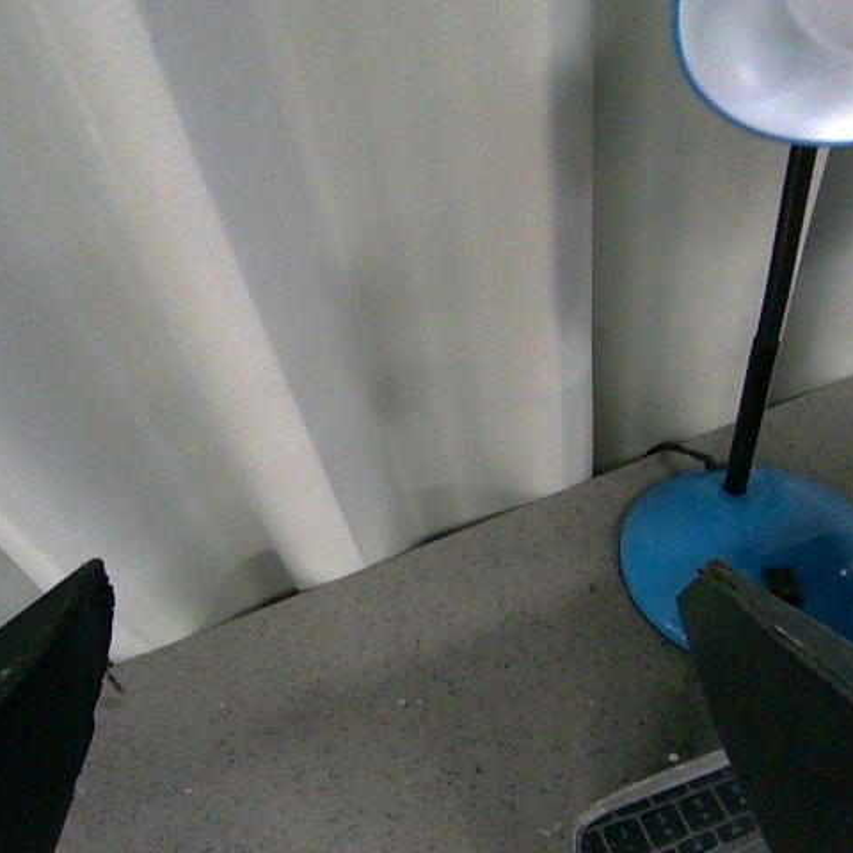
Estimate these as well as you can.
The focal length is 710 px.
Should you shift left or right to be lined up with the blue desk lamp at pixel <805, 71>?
I'm going with right.
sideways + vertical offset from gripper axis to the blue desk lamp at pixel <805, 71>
Shift 13.5 cm right and 5.9 cm up.
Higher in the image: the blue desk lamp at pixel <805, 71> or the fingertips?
The blue desk lamp at pixel <805, 71> is higher in the image.
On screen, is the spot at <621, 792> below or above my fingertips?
The spot at <621, 792> appears below the fingertips in the picture.
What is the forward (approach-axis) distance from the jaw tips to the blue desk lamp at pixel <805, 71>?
That'd be 16.2 cm.
